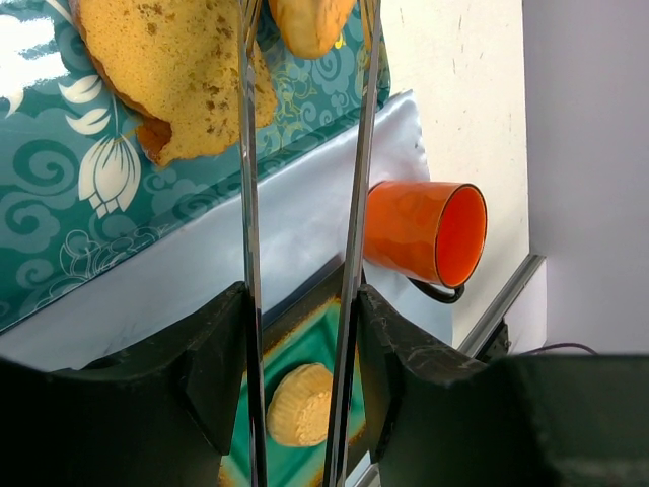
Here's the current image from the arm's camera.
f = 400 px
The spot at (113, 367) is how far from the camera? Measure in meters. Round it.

I'd estimate 0.07 m.

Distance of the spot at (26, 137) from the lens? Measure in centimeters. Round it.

The spot at (26, 137) sits about 18 cm away.

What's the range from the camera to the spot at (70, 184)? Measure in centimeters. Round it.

Around 20 cm.

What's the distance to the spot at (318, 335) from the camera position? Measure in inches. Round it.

The spot at (318, 335) sits about 13 in away.

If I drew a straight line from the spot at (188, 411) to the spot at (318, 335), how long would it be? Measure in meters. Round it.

Just about 0.27 m.

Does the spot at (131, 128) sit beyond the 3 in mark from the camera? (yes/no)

Yes

